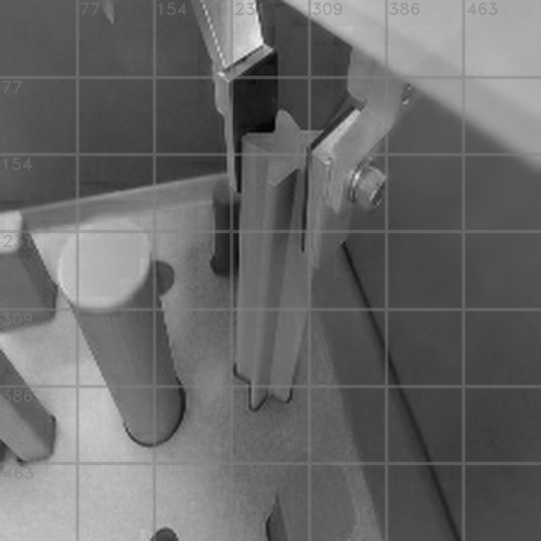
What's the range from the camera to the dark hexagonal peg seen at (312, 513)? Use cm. 14.9 cm
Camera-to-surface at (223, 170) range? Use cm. 38.0 cm
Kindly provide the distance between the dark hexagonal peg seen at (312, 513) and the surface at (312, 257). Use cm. 7.8 cm
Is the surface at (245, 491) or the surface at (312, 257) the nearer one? the surface at (312, 257)
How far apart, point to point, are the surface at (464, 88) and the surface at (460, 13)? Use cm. 0.9 cm
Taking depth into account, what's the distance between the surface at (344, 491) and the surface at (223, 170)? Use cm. 27.9 cm
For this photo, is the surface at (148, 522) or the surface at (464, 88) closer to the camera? the surface at (464, 88)
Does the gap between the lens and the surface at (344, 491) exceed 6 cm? yes
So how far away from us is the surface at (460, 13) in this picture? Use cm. 6.4 cm
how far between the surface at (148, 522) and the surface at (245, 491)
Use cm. 5.0 cm
